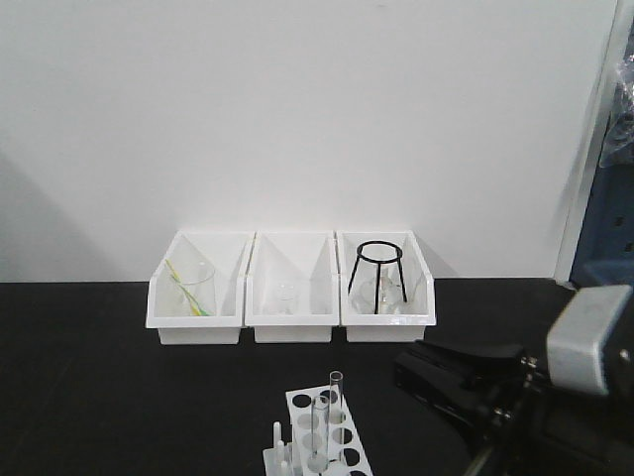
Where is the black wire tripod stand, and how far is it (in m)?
(361, 256), 0.980 m
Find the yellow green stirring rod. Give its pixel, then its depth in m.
(196, 306), 0.903 m
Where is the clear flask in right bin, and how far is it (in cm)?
(364, 297), 94.1 cm
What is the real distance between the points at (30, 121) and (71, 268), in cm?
30.2
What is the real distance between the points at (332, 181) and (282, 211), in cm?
11.4
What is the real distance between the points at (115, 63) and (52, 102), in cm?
13.5
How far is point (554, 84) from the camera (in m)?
0.870
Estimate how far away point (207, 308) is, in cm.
91.7
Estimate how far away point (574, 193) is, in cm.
94.9
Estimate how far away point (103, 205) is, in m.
0.959
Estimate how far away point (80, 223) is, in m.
0.970
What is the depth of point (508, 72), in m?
0.867
